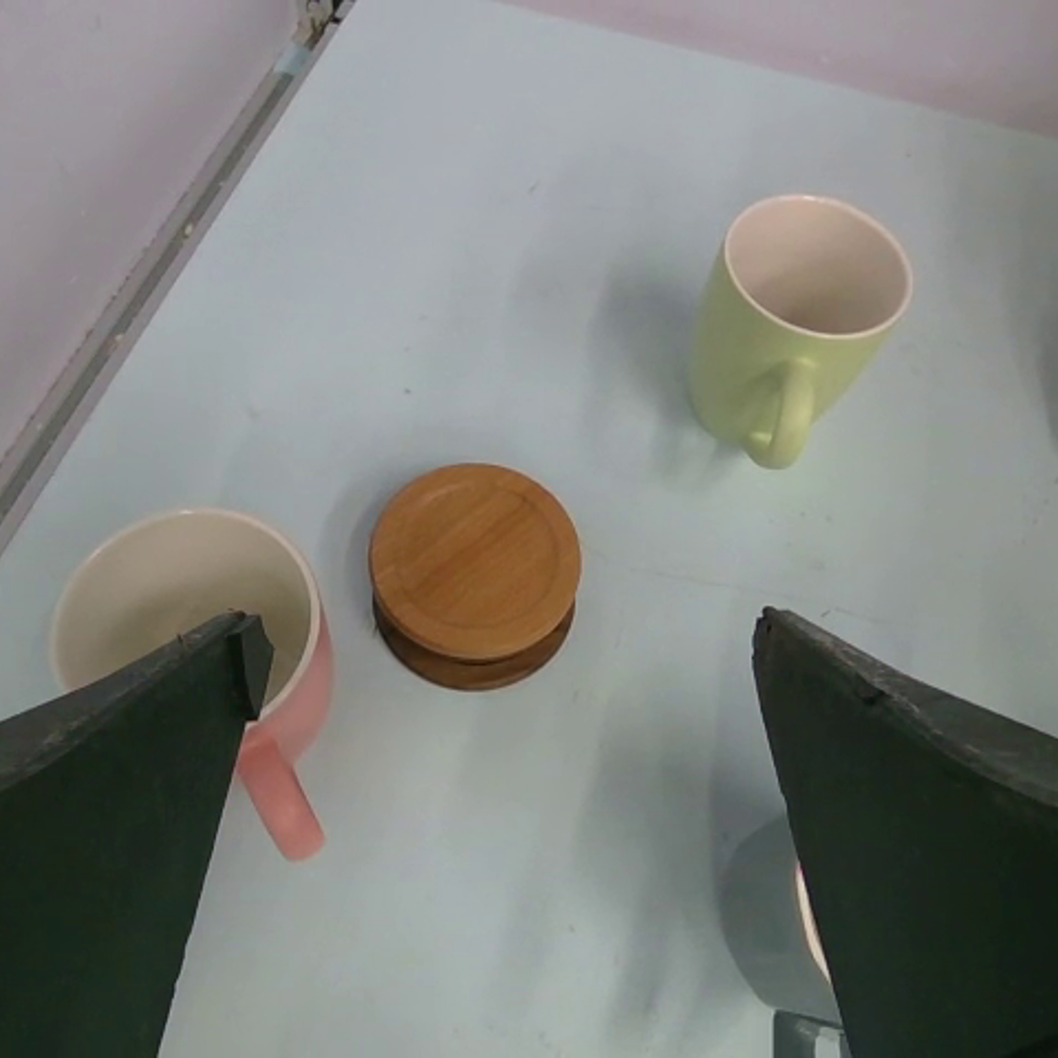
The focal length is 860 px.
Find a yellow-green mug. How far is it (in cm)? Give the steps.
Pixel: (810, 276)
Endpoints: (706, 427), (858, 210)
Span in pixels = √((858 - 706)² + (427 - 210)²) = 265 px
True span ≈ 11.8 cm
Distance = focal length × true span / span in pixels = 860 × 11.8 / 265 = 38.3 cm
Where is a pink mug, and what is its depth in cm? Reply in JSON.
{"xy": [184, 567], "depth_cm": 30.3}
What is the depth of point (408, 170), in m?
0.518
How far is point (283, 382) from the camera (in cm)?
44.0
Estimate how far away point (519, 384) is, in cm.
44.8
